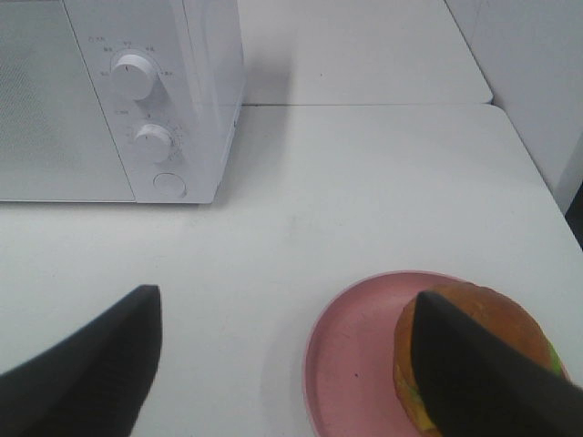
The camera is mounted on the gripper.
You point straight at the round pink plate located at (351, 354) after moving 5.7 centimetres right and 19.5 centimetres down.
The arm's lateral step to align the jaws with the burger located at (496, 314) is 14.0 centimetres right.
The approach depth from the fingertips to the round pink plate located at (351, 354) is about 22.2 centimetres.
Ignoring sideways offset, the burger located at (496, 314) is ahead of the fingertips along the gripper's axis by 15.5 centimetres.
